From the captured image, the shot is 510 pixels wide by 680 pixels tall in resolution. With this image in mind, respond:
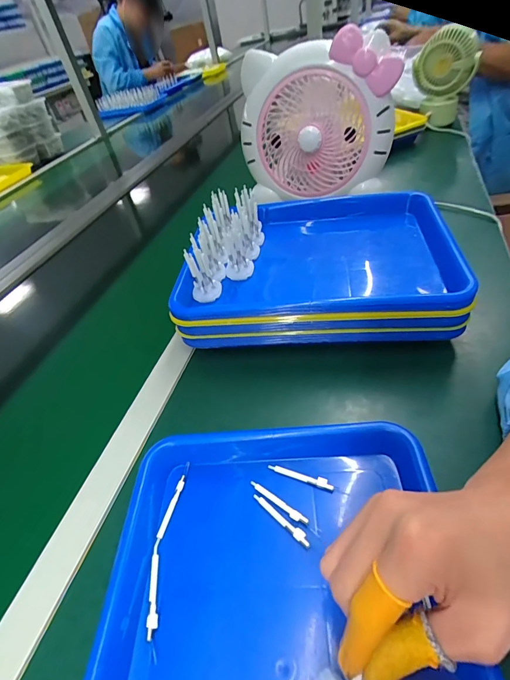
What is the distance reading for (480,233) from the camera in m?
0.558

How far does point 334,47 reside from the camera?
1.570ft

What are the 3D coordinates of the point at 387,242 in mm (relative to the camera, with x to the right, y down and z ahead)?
(172, -126, 472)

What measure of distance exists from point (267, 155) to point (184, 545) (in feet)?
1.927

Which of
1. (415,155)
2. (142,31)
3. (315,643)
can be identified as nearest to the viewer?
(315,643)

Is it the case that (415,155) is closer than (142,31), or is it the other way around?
(415,155)

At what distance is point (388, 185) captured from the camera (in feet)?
2.259

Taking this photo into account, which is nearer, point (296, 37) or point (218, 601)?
point (218, 601)

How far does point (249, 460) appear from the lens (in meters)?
0.340

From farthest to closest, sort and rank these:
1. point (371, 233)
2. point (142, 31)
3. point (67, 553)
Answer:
point (142, 31)
point (371, 233)
point (67, 553)

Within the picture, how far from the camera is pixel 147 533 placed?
30.7 cm

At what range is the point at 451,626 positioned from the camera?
176 millimetres

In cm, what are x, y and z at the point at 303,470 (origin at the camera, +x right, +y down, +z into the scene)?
(4.4, 11.8, 32.9)

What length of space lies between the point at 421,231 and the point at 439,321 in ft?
0.469

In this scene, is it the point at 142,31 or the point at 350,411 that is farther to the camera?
the point at 142,31

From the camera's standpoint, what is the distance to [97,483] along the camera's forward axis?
1.143 ft

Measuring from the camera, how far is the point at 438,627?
0.586 ft

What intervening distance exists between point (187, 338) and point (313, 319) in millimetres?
149

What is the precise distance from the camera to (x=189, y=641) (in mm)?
253

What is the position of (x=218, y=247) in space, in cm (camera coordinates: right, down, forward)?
(-4.9, -12.4, 48.7)

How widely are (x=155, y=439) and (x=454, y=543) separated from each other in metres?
0.281

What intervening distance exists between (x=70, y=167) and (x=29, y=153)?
0.118 meters
